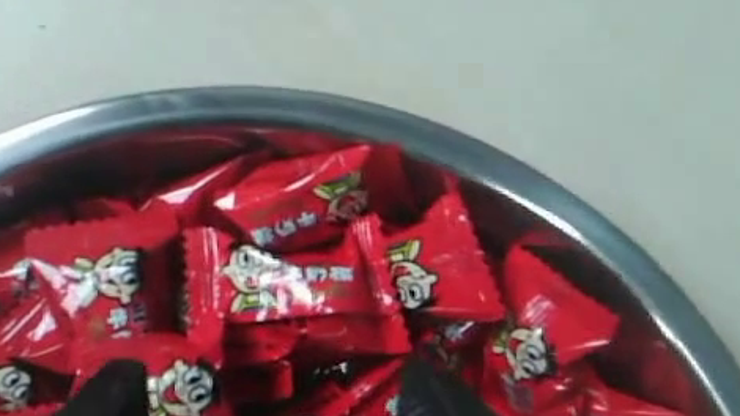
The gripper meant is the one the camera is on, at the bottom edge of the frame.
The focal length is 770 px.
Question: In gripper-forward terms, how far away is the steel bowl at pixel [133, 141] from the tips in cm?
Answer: 5.6

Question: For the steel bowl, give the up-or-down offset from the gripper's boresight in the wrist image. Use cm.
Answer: up: 2.8

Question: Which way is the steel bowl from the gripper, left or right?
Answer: left

